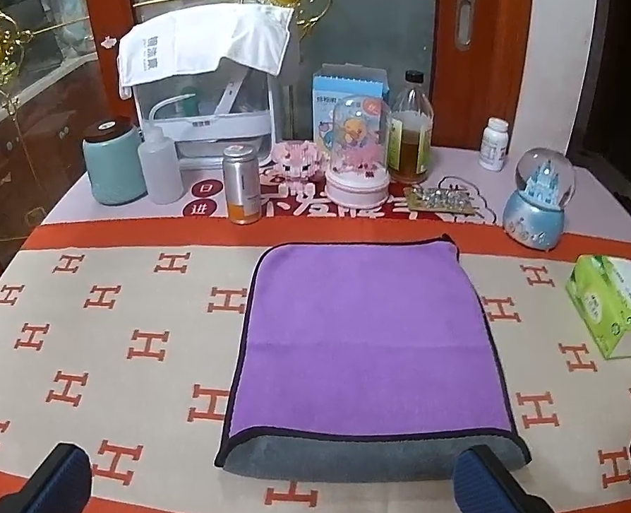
depth of the surface at [626, 398]
Tell me briefly.

It's roughly 415 mm from the lens.

depth of the surface at [5, 96]
Tell me briefly.

It's roughly 845 mm from the lens.

depth of the surface at [118, 479]
Tell me briefly.

It's roughly 338 mm from the lens.

depth of the surface at [106, 46]
Tell me briefly.

It's roughly 759 mm from the lens.

depth of the surface at [481, 488]
Tell me briefly.

It's roughly 93 mm from the lens.

depth of the surface at [17, 466]
Tell me briefly.

It's roughly 332 mm from the lens.

